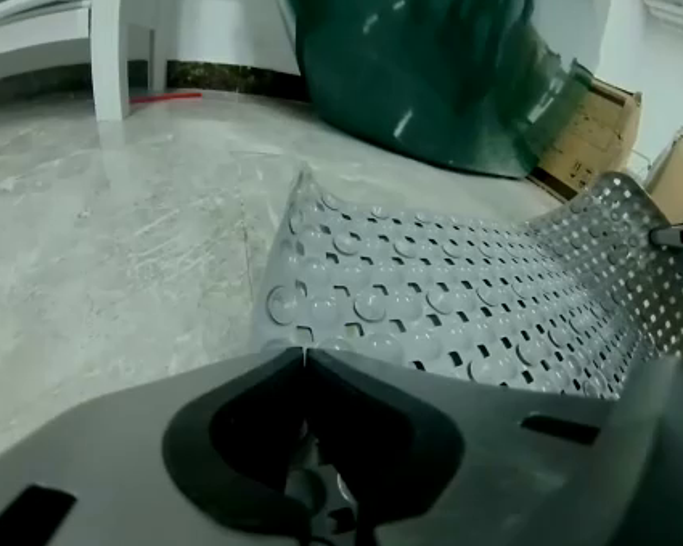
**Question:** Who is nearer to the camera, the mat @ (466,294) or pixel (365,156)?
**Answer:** the mat @ (466,294)

